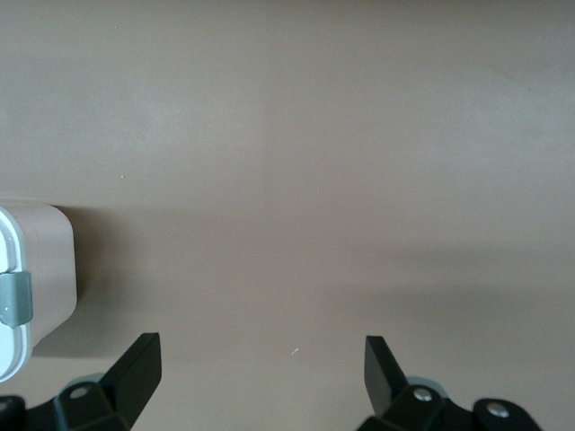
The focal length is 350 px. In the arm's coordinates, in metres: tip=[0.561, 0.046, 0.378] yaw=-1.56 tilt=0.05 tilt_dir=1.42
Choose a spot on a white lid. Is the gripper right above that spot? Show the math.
White lid: pixel (14, 338)
Where the gripper would land: (293, 229)
Error right in the picture: about -0.339 m
Error up in the picture: about -0.115 m
Picture right, in the arm's axes = (cos(yaw), sin(yaw)) = (cos(-1.56), sin(-1.56)) = (0.011, -1.000)
Picture up, in the arm's axes = (-sin(yaw), cos(yaw)) = (1.000, 0.011)
Move = error right * picture right + error up * picture up = -0.339 * (0.011, -1.000) + (-0.115) * (1.000, 0.011) = (-0.119, 0.338) m
New position = tip + move = (0.561, 0.046) + (-0.119, 0.338) = (0.442, 0.384) m
Distance to move = sqrt((-0.119)^2 + 0.338^2) = 0.358 m
Lined up (within 0.02 m)? 0.358 >= 0.02, so no
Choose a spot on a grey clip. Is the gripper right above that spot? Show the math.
Grey clip: pixel (16, 310)
Where the gripper would land: (293, 229)
Error right in the picture: about -0.326 m
Error up in the picture: about -0.075 m
Picture right, in the arm's axes = (cos(yaw), sin(yaw)) = (cos(-1.56), sin(-1.56)) = (0.011, -1.000)
Picture up, in the arm's axes = (-sin(yaw), cos(yaw)) = (1.000, 0.011)
Move = error right * picture right + error up * picture up = -0.326 * (0.011, -1.000) + (-0.075) * (1.000, 0.011) = (-0.079, 0.325) m
New position = tip + move = (0.561, 0.046) + (-0.079, 0.325) = (0.482, 0.371) m
Distance to move = sqrt((-0.079)^2 + 0.325^2) = 0.334 m
Lined up (within 0.02 m)? 0.334 >= 0.02, so no
